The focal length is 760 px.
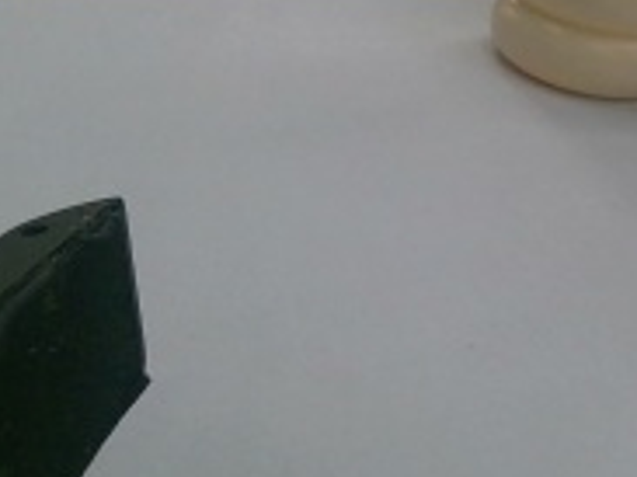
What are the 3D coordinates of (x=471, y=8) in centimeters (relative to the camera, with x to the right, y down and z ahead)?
(9.4, -14.0, 44.9)

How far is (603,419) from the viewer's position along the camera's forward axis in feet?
0.623

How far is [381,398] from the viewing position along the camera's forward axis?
192 mm

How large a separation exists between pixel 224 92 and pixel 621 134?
0.175 metres

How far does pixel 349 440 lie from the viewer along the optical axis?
181mm

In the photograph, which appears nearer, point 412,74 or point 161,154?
point 161,154

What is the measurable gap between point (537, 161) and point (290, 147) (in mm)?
99

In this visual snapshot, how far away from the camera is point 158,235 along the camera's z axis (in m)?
0.239

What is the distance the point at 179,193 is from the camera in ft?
0.849

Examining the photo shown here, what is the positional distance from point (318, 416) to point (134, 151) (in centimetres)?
13.4

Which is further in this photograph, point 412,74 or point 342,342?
point 412,74

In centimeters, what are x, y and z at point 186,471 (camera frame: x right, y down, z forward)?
(-2.8, 5.1, 17.3)

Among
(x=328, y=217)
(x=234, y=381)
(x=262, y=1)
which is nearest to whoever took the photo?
(x=234, y=381)

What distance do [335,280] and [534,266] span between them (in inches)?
2.62

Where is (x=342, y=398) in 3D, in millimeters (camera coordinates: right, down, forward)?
(7, 40, 192)

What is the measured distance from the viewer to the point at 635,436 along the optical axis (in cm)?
18.6

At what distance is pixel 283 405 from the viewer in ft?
0.619

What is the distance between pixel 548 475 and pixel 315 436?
0.184 feet

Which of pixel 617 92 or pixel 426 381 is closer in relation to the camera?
pixel 426 381

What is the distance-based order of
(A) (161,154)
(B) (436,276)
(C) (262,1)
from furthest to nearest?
(C) (262,1) > (A) (161,154) > (B) (436,276)

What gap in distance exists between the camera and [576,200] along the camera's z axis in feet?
0.905

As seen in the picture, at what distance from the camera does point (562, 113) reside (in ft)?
1.103

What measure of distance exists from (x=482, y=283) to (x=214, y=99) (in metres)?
0.145
